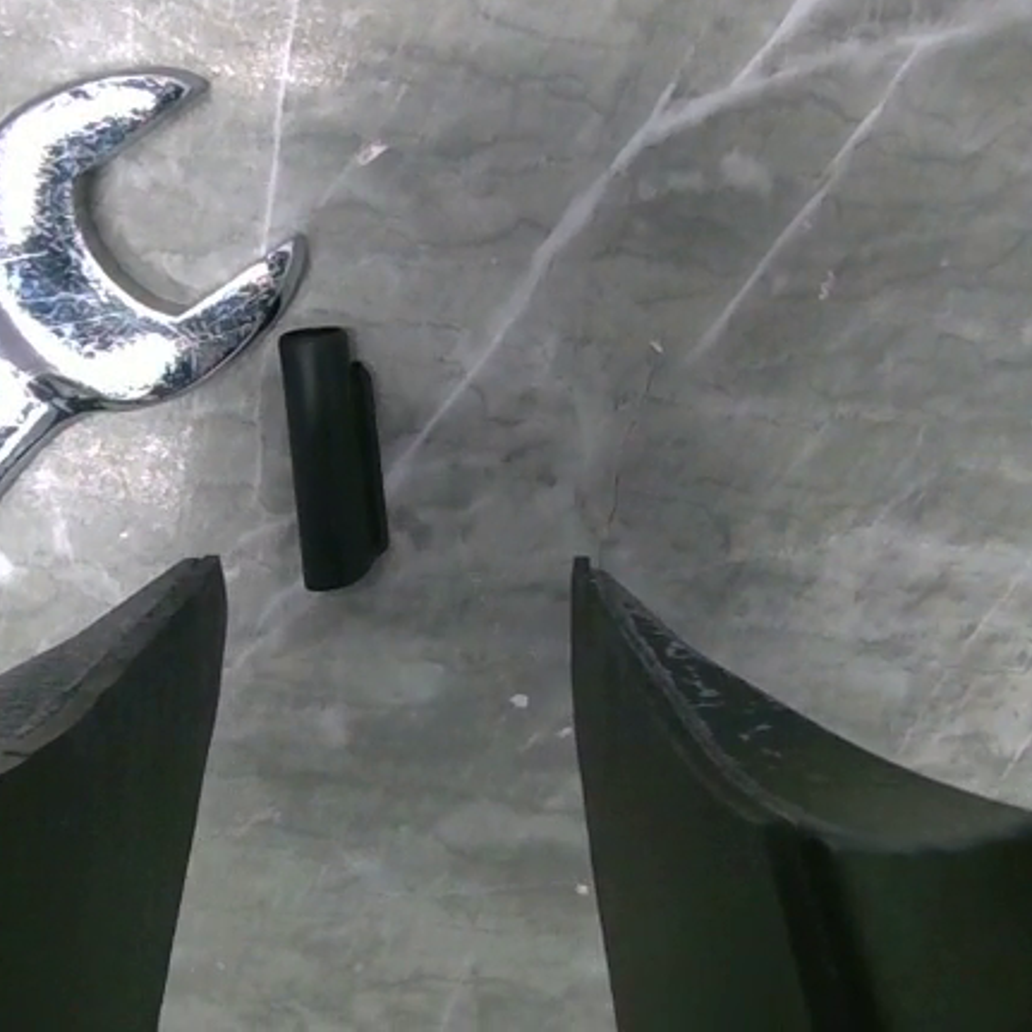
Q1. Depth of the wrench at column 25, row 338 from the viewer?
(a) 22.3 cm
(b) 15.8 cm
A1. b

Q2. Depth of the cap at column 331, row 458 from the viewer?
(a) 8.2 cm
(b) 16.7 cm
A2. b

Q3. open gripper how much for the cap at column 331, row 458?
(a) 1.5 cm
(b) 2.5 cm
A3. a

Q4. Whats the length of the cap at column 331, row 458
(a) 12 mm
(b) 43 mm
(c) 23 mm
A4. b

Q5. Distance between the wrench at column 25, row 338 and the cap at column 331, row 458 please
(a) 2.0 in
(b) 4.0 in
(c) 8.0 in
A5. a

